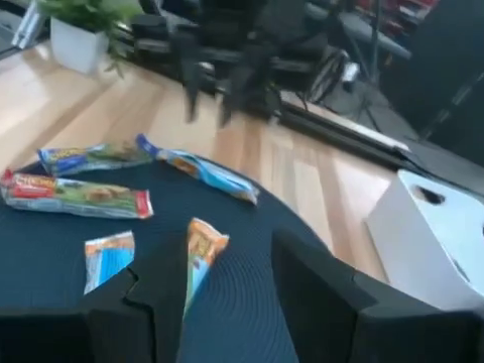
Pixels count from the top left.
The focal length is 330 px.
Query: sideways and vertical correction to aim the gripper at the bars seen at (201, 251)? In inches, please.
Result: Just 0.4 inches to the left and 4.0 inches down.
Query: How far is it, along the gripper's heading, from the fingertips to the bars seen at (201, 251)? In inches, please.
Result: Still 6.2 inches.
